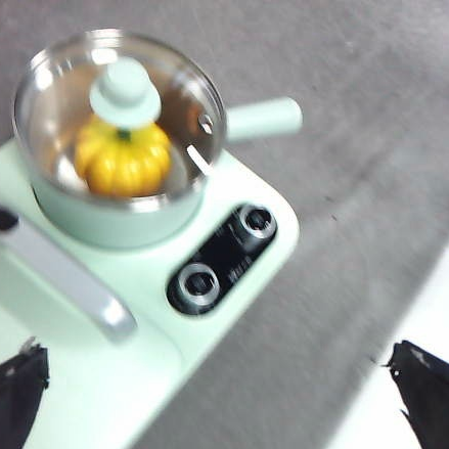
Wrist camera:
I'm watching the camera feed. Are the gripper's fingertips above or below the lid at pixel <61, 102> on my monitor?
Below
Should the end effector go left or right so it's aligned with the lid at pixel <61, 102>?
Left
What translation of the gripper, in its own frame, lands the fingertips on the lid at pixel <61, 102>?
Left: 12.6 centimeters, up: 4.8 centimeters, forward: 27.5 centimeters
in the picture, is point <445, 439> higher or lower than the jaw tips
Lower
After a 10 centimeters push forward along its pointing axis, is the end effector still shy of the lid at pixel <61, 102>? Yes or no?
Yes
